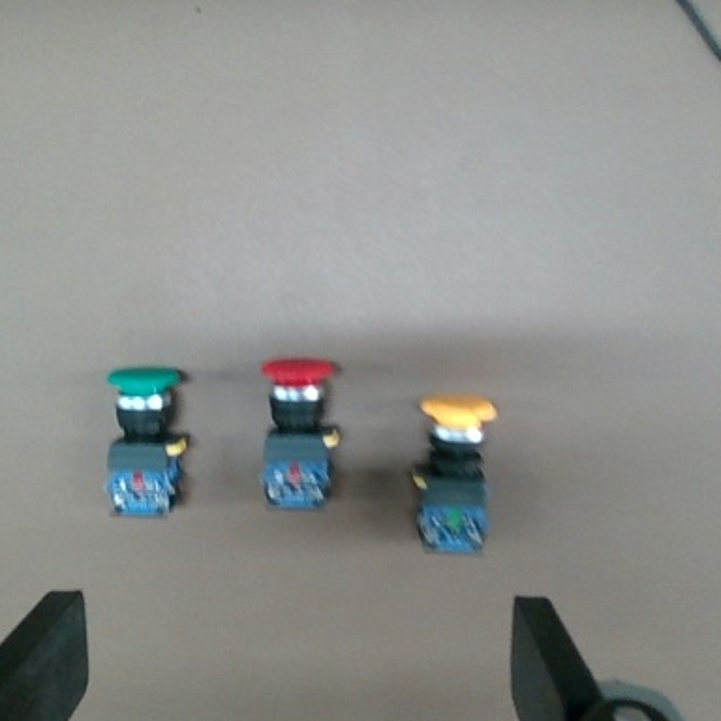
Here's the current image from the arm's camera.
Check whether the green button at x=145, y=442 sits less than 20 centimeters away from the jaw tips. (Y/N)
N
